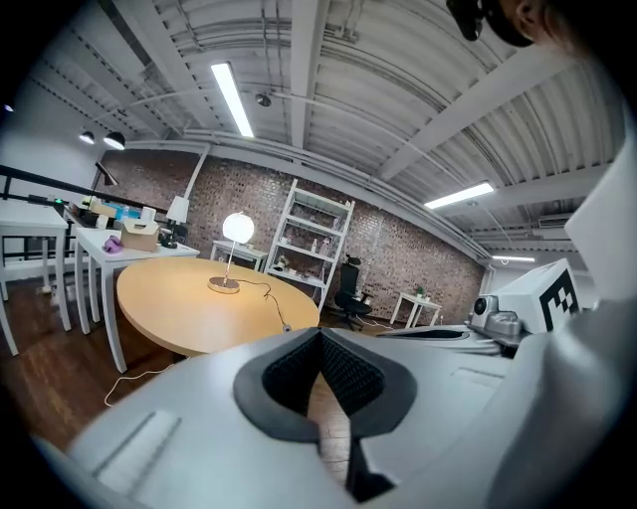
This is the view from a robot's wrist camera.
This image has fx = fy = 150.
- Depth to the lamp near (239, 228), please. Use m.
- 0.561 metres
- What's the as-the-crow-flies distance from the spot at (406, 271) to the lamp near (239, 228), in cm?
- 350.1 centimetres
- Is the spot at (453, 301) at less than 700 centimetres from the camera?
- yep
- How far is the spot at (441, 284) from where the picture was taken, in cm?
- 330.6 centimetres
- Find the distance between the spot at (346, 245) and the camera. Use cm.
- 290.1 centimetres
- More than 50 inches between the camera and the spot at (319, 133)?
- yep
